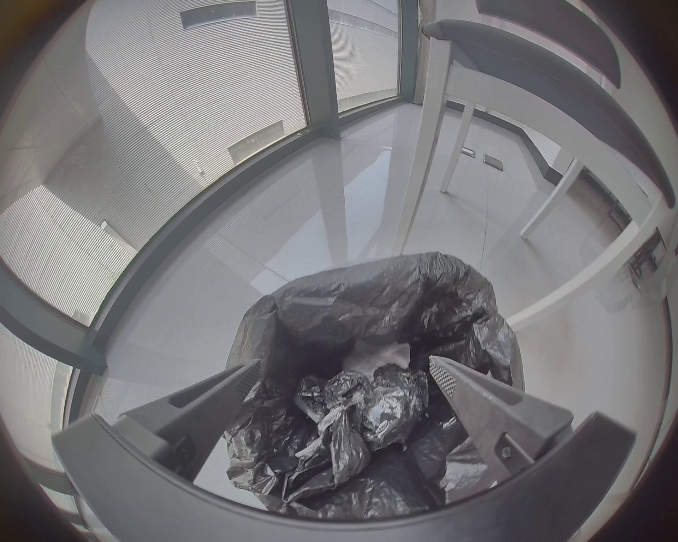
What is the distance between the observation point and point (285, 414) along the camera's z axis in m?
0.124

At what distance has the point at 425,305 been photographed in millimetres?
152

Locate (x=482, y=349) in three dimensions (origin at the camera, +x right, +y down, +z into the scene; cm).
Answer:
(11.6, 6.1, 11.7)

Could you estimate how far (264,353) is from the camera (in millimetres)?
112

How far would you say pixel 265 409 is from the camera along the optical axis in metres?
0.109

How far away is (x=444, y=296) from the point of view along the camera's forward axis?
0.484ft

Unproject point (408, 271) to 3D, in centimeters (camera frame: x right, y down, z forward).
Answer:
(5.7, -0.1, 14.3)

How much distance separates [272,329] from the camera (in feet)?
0.390

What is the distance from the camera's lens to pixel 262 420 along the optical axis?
0.106m

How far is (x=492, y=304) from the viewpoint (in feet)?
0.430

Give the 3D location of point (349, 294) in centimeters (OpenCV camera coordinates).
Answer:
(0.8, 1.6, 13.3)

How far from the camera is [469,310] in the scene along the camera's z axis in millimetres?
137
